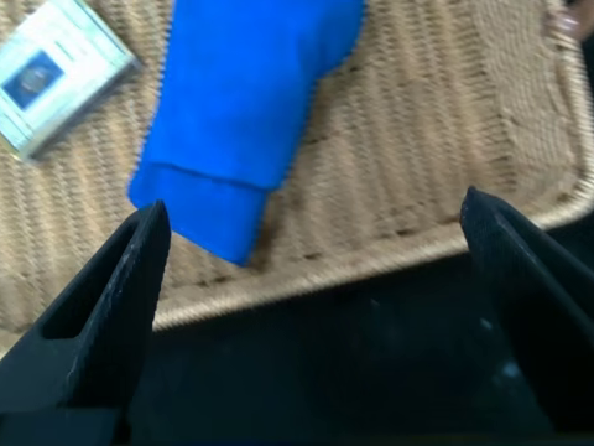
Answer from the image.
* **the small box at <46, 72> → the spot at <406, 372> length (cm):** 30
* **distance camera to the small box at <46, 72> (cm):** 24
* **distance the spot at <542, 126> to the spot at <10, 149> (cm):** 32
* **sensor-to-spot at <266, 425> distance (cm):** 26
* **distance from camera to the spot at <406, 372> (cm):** 26
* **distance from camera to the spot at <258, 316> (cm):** 26
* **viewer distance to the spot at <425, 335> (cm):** 27
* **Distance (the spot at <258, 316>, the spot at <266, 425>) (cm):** 7
